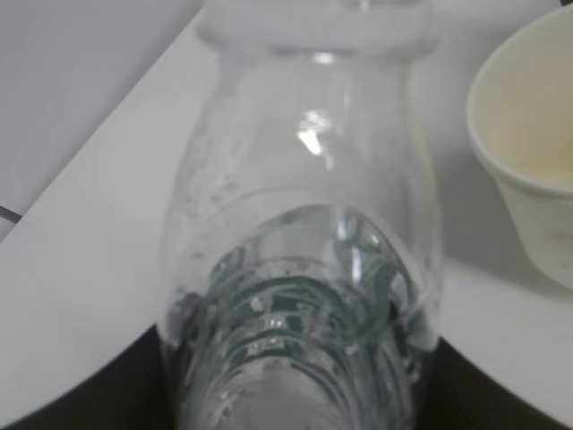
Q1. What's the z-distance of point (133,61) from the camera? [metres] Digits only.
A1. 0.413

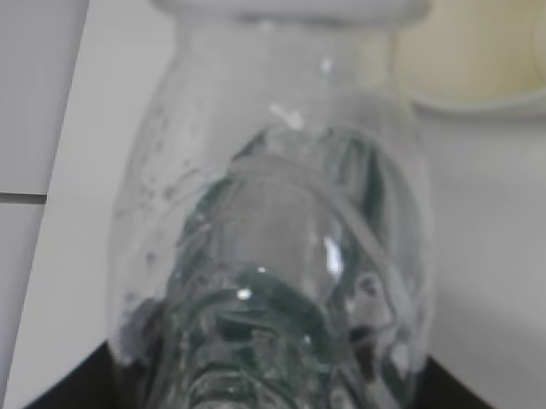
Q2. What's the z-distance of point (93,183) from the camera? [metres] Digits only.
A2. 0.372

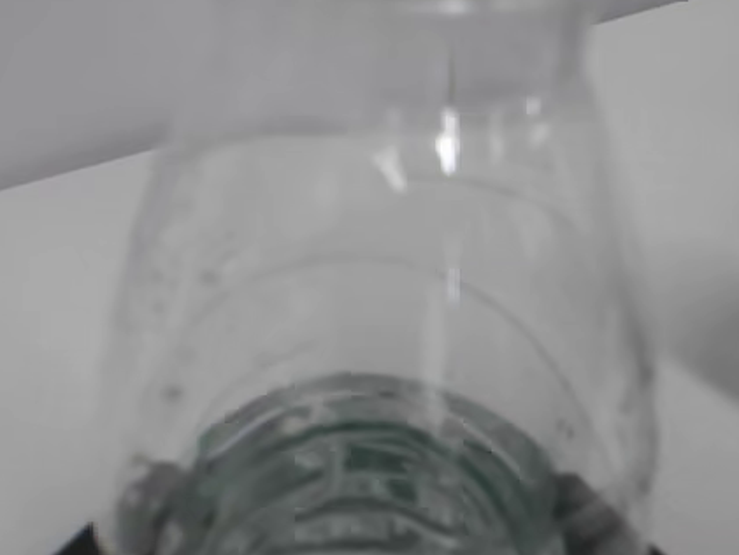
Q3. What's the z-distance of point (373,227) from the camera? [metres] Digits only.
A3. 0.330

